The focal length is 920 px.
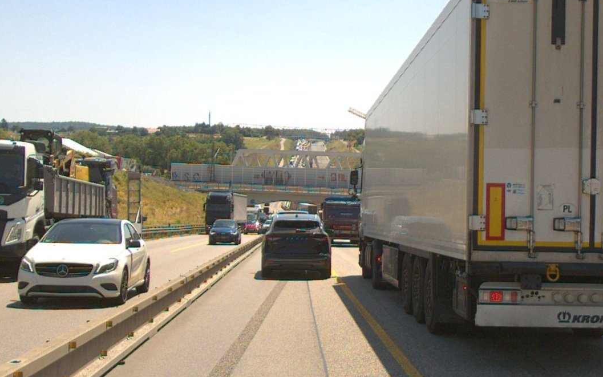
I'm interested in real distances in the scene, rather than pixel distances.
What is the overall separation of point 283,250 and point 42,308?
8.76m

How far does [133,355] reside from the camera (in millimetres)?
10048

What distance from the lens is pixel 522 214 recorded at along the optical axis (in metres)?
9.06

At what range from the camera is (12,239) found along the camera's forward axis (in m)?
21.7

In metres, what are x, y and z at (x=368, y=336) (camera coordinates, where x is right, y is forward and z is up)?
(0.87, 11.90, -1.83)

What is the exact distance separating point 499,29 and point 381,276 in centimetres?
1138

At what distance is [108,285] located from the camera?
52.4 ft

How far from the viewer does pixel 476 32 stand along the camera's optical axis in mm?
9390

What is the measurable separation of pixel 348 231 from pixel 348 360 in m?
43.6

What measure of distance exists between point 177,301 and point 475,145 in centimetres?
650

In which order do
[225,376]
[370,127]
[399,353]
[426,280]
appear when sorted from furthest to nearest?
1. [370,127]
2. [426,280]
3. [399,353]
4. [225,376]

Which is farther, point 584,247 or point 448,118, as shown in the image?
point 448,118

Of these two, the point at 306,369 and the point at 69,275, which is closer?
the point at 306,369

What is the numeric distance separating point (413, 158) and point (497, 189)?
5.21m

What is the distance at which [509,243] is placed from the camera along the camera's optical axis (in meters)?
8.99

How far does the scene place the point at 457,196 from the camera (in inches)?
412

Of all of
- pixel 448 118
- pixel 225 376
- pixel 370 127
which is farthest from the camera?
pixel 370 127

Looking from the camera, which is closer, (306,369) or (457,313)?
(306,369)

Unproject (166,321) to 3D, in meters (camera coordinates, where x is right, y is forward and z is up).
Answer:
(-1.85, 12.64, -1.75)

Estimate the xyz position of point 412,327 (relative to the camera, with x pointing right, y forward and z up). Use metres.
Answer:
(1.58, 13.01, -1.87)

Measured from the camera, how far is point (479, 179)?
363 inches

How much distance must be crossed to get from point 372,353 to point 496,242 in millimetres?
2134

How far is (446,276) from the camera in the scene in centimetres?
1154
